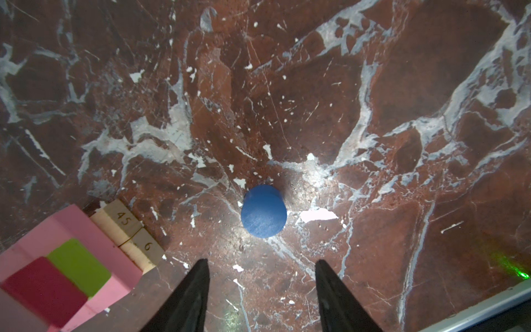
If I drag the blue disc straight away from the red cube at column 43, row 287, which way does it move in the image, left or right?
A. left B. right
B
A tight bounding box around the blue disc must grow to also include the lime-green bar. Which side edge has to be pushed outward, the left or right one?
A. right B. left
B
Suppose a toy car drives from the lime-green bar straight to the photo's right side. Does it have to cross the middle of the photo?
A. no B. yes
B
